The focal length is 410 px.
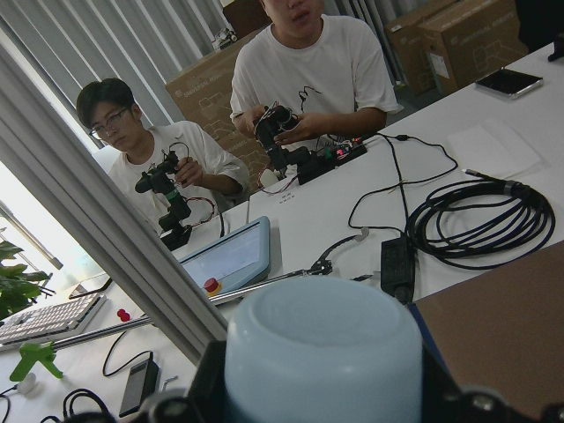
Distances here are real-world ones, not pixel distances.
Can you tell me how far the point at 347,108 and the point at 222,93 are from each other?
158.3cm

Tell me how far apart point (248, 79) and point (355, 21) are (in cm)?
39.7

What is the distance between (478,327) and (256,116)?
3.489ft

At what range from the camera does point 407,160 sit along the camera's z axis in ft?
3.073

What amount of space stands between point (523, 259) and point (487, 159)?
35.6cm

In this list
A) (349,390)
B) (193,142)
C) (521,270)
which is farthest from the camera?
(193,142)

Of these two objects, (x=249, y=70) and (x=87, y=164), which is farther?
(x=249, y=70)

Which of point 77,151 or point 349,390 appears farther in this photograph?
point 77,151

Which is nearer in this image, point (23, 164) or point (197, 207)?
point (23, 164)

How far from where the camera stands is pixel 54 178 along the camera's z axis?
38.2cm

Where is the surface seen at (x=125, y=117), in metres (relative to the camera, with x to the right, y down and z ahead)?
(-0.544, -0.323, 1.409)

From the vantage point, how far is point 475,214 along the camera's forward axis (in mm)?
692

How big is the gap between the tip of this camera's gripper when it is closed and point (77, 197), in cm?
32.0

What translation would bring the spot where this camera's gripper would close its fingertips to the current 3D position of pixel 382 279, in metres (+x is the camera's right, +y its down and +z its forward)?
(0.142, 0.049, 0.481)

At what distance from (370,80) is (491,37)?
57.80 inches

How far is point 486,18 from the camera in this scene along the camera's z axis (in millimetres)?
2329

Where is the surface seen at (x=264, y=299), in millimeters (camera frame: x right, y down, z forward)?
(-6, 27, 126)

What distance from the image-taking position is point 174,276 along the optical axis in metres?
0.451

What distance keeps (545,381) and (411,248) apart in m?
0.320

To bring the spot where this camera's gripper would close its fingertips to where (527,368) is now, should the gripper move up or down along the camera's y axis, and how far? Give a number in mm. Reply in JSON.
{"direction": "down", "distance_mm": 94}

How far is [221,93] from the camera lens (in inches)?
109.62

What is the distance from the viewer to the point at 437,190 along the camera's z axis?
78.7 cm

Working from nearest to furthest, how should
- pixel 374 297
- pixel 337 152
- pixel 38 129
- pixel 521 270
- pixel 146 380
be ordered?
1. pixel 374 297
2. pixel 38 129
3. pixel 521 270
4. pixel 146 380
5. pixel 337 152

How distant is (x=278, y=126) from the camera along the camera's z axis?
3.951 feet

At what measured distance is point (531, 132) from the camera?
31.13 inches

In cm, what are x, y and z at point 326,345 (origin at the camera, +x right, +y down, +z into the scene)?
(1.1, 3.4, 10.4)

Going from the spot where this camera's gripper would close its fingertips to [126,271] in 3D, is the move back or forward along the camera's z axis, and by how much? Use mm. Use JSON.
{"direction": "forward", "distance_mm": 279}
